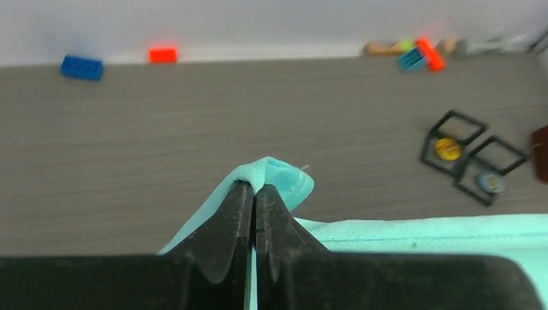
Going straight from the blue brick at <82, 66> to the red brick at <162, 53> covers 14.2 cm.
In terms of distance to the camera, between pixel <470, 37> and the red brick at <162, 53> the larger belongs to pixel <470, 37>.
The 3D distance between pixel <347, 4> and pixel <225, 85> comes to 26.6 cm.
